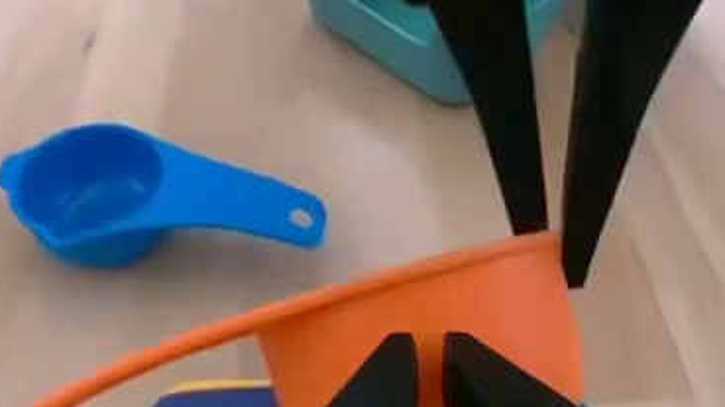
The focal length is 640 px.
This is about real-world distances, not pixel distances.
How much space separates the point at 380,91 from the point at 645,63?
25.6cm

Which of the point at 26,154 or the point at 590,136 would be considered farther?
the point at 26,154

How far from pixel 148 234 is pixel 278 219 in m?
0.06

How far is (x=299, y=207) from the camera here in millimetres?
286

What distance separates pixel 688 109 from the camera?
0.35 m

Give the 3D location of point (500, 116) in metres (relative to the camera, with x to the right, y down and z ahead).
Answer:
(0.030, -0.018, 0.139)

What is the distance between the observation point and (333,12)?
38.3 centimetres

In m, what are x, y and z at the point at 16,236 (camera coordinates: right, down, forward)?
(-0.159, 0.016, 0.295)

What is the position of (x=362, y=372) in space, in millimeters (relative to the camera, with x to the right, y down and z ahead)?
(0, 23, 85)

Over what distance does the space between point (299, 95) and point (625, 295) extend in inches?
8.04

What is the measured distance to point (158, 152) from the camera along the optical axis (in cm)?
28.4

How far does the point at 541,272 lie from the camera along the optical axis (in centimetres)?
12.0

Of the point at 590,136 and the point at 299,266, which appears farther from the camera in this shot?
the point at 299,266

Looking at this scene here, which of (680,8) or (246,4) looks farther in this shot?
(246,4)

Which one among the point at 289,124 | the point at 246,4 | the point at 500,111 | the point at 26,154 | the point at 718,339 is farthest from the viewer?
the point at 246,4

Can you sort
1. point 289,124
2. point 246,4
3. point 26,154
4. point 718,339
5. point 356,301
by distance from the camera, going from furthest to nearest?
point 246,4
point 289,124
point 26,154
point 718,339
point 356,301

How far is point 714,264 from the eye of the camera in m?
0.27

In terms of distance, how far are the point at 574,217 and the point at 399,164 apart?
0.20 m

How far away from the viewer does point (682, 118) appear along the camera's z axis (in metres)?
0.35

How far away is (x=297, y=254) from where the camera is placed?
0.29m

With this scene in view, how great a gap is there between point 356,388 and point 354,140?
27.1cm

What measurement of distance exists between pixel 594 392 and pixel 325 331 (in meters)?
0.16

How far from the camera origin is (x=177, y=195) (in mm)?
272
